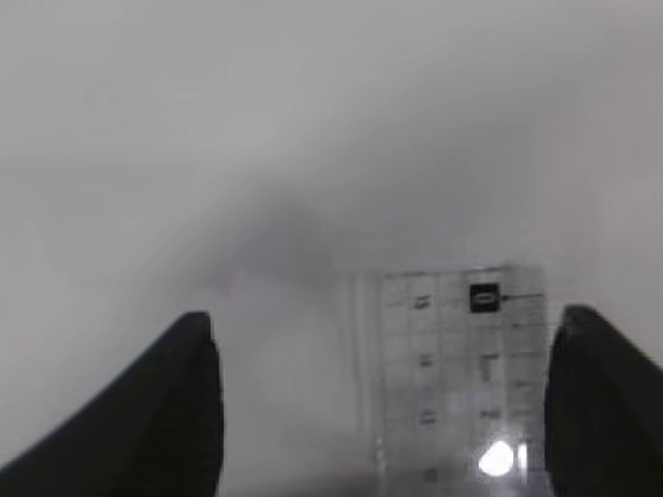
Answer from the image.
Question: How much is the distance from the spot at pixel (341, 252) to the spot at pixel (32, 282)?
[A] 0.057 m
[B] 0.097 m
Answer: [A]

Question: What's the distance from my viewpoint to the spot at pixel (168, 372)?
[A] 0.162 m
[B] 0.063 m
[C] 0.101 m
[D] 0.260 m
Answer: [C]

Question: What's the z-distance of the spot at pixel (389, 140) from the camera?
[A] 0.143 m
[B] 0.383 m
[C] 0.627 m
[D] 0.234 m
Answer: [A]

